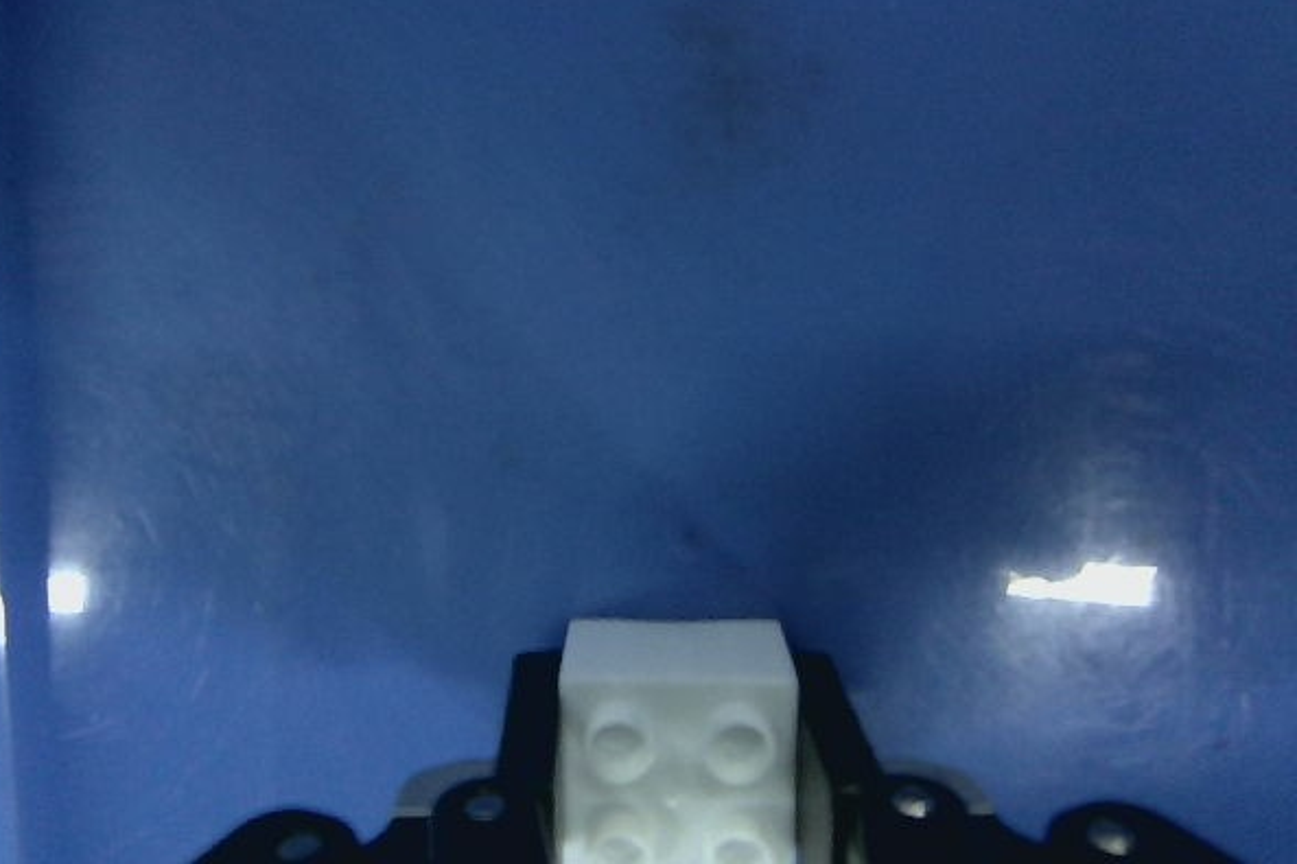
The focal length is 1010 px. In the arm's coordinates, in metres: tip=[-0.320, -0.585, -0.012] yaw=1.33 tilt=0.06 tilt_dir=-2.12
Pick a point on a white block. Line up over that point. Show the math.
White block: pixel (679, 733)
Where the gripper would land: (681, 707)
Error right in the picture ≈ 0.000 m
Error up in the picture ≈ 0.009 m (measured in the arm's xy plane; from this camera angle, the point appears below the landing spot)
Picture right, in the arm's axes = (cos(yaw), sin(yaw)) = (cos(1.33), sin(1.33)) = (0.238, 0.971)
Picture up, in the arm's axes = (-sin(yaw), cos(yaw)) = (-0.971, 0.238)
Move = error right × picture right + error up × picture up = 0.000 × (0.238, 0.971) + 0.009 × (-0.971, 0.238) = (-0.009, 0.002) m
Target = tip + move = (-0.320, -0.585) + (-0.009, 0.002) = (-0.329, -0.583) m
Distance to move = √((-0.009)² + 0.002²) = 0.009 m
Lined up before moving (within 0.02 m)? 0.009 < 0.02, so yes
